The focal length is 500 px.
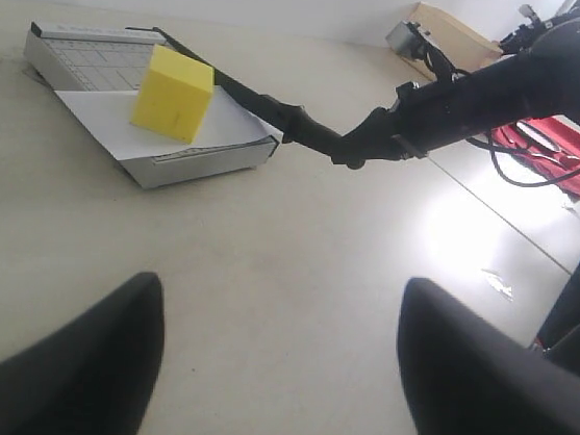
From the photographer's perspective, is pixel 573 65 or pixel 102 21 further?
pixel 102 21

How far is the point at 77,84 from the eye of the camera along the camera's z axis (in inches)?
18.96

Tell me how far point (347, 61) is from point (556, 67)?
72.3cm

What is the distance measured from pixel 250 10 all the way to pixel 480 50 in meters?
0.648

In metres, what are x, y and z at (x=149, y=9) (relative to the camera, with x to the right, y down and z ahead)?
(-0.219, -0.323, 0.770)

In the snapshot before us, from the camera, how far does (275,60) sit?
88.8 cm

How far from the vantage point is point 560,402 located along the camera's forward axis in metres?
0.069

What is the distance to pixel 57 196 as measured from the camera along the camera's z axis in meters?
0.412

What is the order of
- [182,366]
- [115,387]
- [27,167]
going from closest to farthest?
[115,387], [182,366], [27,167]

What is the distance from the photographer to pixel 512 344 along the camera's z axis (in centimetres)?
8.7

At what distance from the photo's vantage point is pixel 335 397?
0.394 metres

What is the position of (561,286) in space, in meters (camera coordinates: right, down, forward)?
(0.389, 0.098, 0.736)

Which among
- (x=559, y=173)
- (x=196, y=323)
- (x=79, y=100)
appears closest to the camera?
(x=196, y=323)

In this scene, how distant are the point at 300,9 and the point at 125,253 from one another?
0.780 metres

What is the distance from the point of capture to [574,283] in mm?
765

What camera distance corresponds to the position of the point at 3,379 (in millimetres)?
71

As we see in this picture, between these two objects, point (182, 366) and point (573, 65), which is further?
point (573, 65)

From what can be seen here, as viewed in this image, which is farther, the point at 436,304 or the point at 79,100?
the point at 79,100

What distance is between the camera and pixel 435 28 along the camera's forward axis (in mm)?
1302

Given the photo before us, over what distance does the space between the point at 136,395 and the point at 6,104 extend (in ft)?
1.487

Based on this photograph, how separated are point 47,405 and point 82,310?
0.306 meters

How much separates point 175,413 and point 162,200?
0.205 m

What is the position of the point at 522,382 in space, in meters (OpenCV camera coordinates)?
(0.034, 0.024, 0.075)
